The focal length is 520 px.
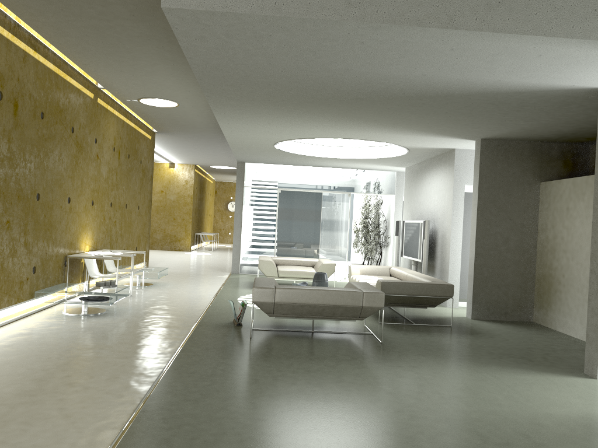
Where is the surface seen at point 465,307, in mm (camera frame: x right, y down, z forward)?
(2856, 1436, 8872)

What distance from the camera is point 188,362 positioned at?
15.2 feet

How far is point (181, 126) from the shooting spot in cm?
1144

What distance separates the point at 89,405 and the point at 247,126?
16.6 feet

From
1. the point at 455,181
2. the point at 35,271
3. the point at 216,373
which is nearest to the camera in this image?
the point at 216,373

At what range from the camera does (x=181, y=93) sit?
8.41 metres

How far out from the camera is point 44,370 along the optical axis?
4.18 metres

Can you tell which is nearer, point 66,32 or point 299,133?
point 66,32

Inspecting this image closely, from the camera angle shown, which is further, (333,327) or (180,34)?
(333,327)

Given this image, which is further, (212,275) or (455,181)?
(212,275)

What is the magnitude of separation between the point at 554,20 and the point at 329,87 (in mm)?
2216

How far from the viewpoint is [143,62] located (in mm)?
6813

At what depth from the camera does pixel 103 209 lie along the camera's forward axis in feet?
29.1

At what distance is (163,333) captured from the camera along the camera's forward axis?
5.70 metres

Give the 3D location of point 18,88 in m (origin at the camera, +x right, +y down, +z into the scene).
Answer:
(-3.10, -1.49, 5.72)

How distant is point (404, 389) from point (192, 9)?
3275 millimetres

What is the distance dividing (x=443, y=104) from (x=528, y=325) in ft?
12.1

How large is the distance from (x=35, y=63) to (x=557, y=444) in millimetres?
6415

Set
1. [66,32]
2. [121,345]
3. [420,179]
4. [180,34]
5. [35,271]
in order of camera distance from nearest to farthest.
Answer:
[180,34]
[121,345]
[66,32]
[35,271]
[420,179]

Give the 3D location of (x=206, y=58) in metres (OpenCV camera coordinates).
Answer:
(-0.81, -1.45, 4.55)

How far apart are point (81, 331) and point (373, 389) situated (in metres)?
3.32

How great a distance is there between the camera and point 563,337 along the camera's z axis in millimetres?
6696

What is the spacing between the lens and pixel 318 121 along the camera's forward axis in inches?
279
